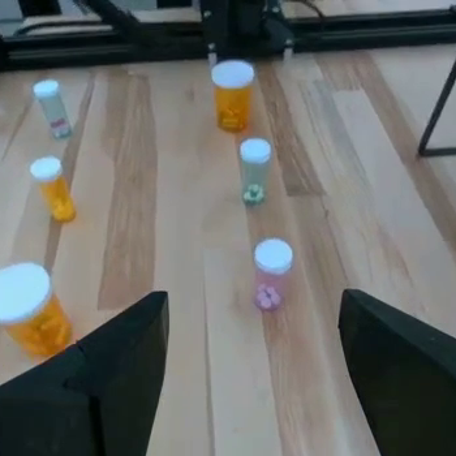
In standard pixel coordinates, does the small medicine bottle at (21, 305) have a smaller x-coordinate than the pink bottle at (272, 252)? yes
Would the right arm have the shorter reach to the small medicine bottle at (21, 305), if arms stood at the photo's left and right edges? no
